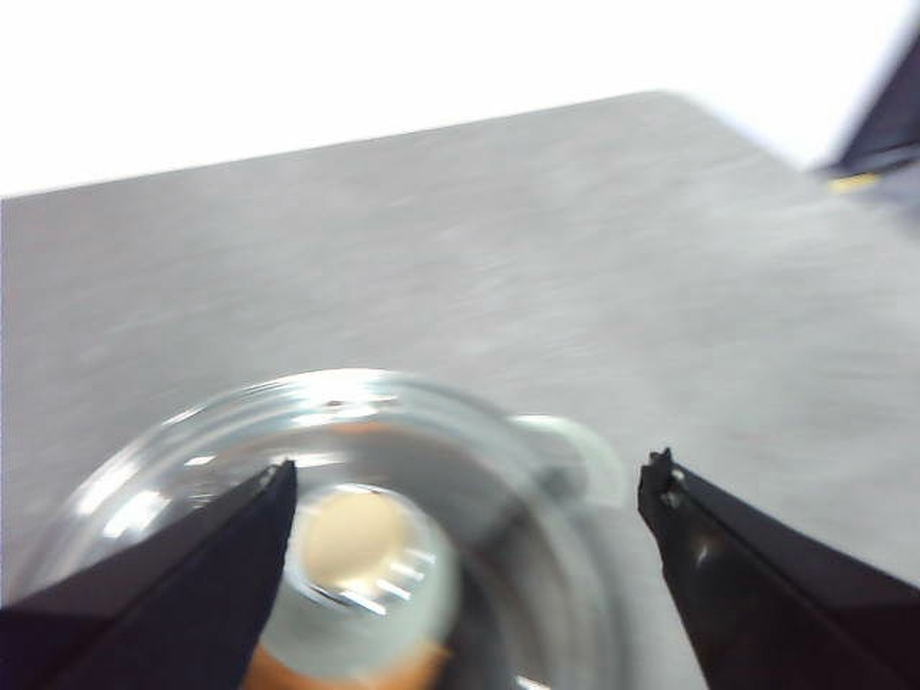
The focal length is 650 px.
the knob @ x=355, y=542 lateral position vs fingertips	Left 4 cm.
jaw tips to the knob @ x=355, y=542 forward along the tool axis	6 cm.
